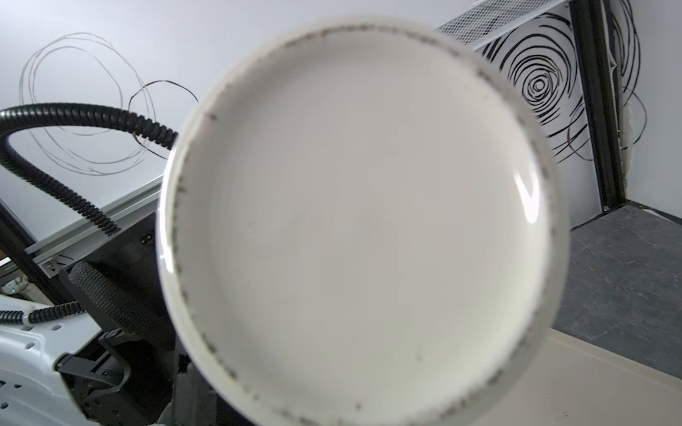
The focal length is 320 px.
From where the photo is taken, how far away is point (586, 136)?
23.05 inches

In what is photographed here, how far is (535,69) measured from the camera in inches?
21.56

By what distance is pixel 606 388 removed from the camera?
33.6 cm

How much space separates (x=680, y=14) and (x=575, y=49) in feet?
0.44

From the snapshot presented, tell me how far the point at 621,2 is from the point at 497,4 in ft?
0.69

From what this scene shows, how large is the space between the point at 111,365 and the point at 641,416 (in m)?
0.48

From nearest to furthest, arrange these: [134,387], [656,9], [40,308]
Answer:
[134,387], [40,308], [656,9]

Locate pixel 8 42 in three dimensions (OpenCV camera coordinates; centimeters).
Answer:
(-49.0, -23.7, 50.6)

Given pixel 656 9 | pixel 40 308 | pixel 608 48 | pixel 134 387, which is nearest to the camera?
pixel 134 387

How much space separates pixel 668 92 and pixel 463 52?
65.2cm

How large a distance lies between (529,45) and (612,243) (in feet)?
1.11

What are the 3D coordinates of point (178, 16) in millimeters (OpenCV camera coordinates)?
(-244, -278, 505)

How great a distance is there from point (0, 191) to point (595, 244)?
1.01m

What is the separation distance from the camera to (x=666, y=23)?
439 mm

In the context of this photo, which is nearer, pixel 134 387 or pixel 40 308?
pixel 134 387

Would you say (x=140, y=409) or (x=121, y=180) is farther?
(x=121, y=180)

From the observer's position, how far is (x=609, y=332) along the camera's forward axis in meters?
0.39

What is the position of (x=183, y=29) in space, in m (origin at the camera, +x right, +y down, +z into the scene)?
(-0.240, -0.262, 0.510)

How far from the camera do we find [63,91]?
529 mm

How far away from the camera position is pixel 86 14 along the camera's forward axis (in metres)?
0.50

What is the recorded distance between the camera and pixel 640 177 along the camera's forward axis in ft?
1.83

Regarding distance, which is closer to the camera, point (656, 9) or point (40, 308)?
point (40, 308)

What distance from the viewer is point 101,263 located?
0.18 meters
